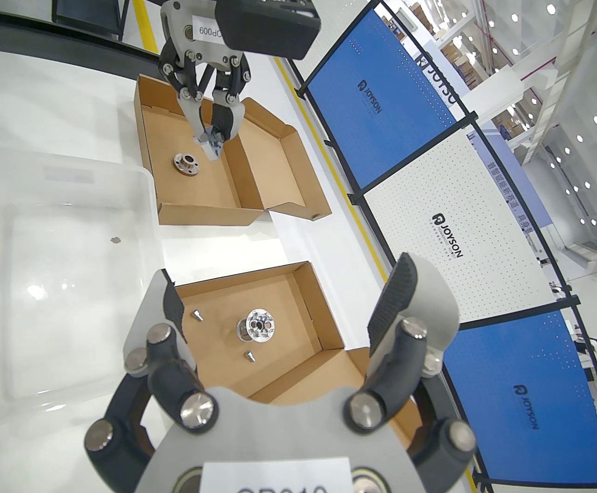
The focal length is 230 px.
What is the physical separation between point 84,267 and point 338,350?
0.47 metres

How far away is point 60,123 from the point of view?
338 mm

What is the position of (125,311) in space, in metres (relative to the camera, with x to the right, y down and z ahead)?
(-0.254, 0.096, 0.314)

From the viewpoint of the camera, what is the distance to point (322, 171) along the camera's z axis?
6.897 feet

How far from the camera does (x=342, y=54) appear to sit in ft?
7.08

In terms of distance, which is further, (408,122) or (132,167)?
(408,122)

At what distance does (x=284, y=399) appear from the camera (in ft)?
1.15

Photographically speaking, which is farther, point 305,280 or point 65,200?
point 305,280

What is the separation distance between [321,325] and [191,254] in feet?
1.04

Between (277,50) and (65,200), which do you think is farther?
(65,200)

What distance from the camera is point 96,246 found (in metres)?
0.32

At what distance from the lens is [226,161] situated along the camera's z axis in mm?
561

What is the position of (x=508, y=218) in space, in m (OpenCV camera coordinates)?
(1.511, -0.192, 1.561)

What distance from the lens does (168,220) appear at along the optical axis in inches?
15.39

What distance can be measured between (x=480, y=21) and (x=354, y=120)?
2.40 m

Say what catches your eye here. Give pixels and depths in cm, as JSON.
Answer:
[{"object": "hub", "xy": [255, 326], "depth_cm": 38.3}]

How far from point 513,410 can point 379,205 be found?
187.0 cm

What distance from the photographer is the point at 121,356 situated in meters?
0.29
